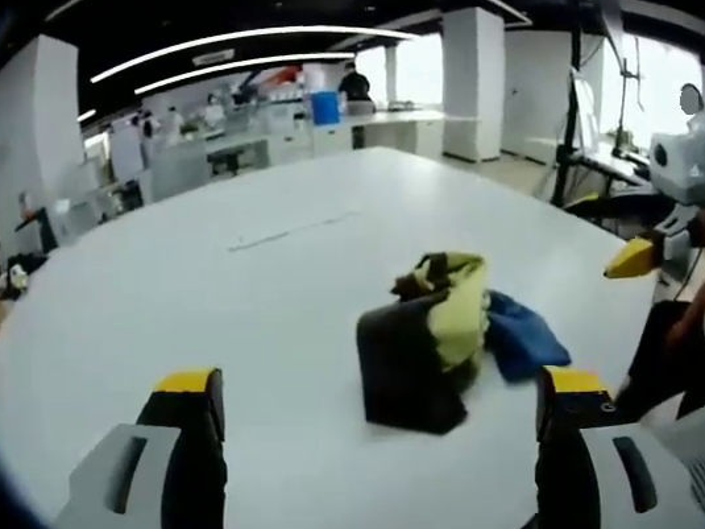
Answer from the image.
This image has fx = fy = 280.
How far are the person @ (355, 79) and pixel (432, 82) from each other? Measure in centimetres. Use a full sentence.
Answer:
Between the person @ (355, 79) and pixel (432, 82), the distance is 174.3 cm.
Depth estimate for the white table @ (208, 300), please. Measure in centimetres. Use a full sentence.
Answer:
The distance between the lens and the white table @ (208, 300) is 37.9 cm.
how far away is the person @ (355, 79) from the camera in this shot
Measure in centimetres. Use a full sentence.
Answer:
Looking through the camera, the person @ (355, 79) is about 379.9 cm away.
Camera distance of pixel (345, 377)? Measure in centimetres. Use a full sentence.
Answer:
Pixel (345, 377) sits 26.4 cm from the camera.
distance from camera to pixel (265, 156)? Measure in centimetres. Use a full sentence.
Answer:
Pixel (265, 156) lies at roughly 228.0 cm from the camera.
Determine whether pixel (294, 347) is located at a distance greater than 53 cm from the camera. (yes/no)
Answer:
no
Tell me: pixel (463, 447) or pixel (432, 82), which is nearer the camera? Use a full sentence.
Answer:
Comparing pixel (463, 447) and pixel (432, 82), the smaller distance from the camera belongs to pixel (463, 447).
